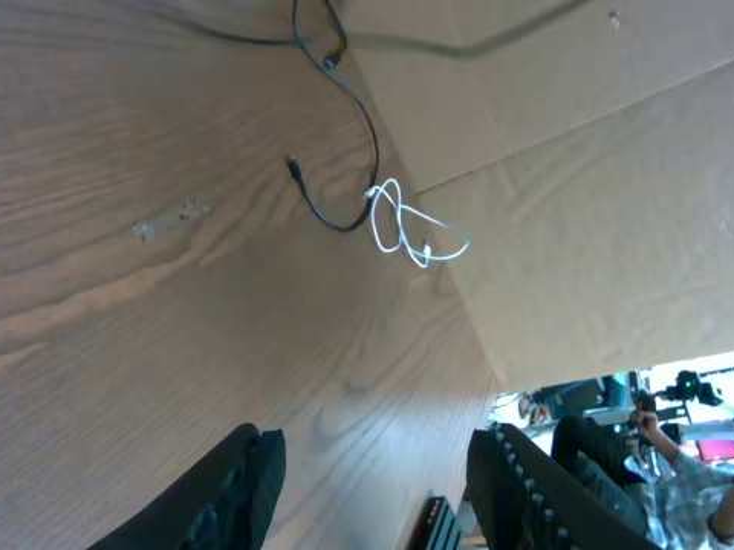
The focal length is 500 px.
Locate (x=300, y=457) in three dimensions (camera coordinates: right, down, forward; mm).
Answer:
(-61, 169, 460)

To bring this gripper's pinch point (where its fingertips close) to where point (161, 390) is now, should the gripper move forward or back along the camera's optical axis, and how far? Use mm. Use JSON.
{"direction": "forward", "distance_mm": 269}

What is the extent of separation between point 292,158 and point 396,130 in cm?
30.0

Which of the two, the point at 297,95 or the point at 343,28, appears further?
the point at 343,28

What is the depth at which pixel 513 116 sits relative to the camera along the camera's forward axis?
0.745m

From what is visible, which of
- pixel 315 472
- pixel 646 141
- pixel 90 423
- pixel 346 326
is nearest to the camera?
pixel 90 423

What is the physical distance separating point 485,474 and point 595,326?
802 mm

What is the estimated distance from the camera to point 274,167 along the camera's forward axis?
0.552 m

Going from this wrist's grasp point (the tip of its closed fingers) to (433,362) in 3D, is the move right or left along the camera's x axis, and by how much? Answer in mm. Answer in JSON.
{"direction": "right", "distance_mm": 98}

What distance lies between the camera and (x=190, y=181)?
444 millimetres

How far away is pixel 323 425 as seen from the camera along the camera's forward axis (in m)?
0.499

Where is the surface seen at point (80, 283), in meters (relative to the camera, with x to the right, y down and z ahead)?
(-0.193, 0.006, 0.337)

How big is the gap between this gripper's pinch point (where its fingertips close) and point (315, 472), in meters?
0.408

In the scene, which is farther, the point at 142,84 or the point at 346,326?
the point at 346,326

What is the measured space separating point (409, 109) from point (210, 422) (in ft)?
1.971

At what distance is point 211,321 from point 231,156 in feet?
0.579

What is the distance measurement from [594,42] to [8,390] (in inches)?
29.33

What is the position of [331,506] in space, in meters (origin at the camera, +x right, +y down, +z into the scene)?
(-0.034, 0.222, 0.475)

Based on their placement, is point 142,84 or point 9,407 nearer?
point 9,407

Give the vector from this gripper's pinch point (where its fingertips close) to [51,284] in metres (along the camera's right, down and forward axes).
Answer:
(-0.204, -0.027, 0.225)

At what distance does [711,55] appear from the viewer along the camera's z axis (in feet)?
2.019

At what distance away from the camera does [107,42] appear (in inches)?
16.21

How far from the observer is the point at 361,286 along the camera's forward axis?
63.1cm

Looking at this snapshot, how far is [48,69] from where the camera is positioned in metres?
0.361

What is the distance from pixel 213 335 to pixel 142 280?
0.241 ft

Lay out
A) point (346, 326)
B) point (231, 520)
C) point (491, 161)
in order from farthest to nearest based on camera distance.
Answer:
1. point (491, 161)
2. point (346, 326)
3. point (231, 520)

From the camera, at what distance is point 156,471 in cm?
34.4
